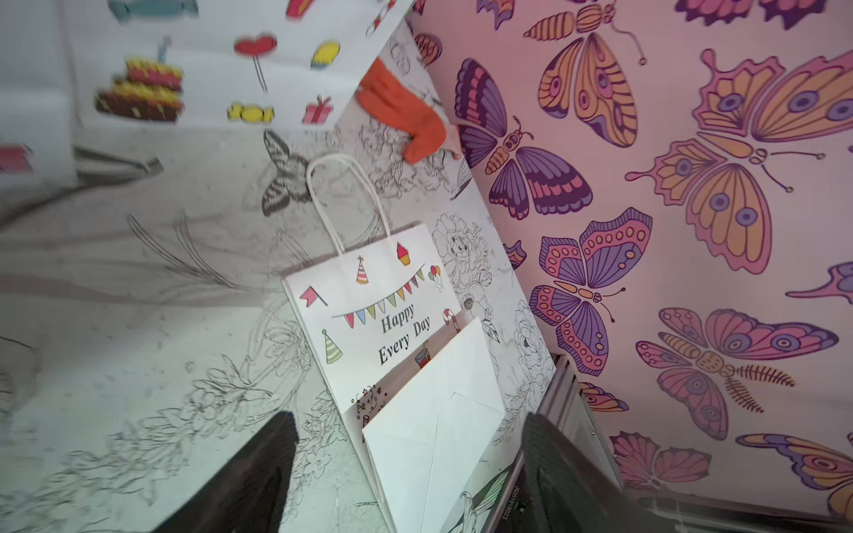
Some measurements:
Distance from the fingertips to the bag at column 211, row 63: 25.6 centimetres.
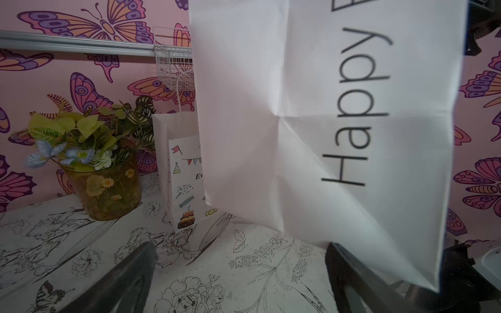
Distance from the fingertips to the paper bag at column 174, row 127: 42.5 centimetres.
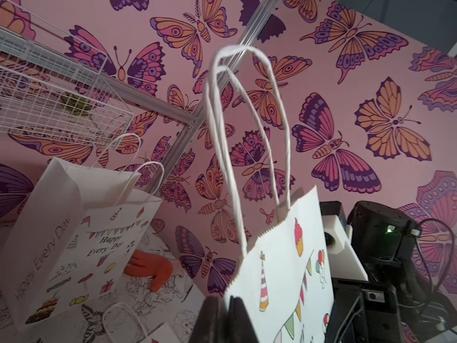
Distance from the fingertips to the bag at column 83, row 221: 39.0 centimetres.
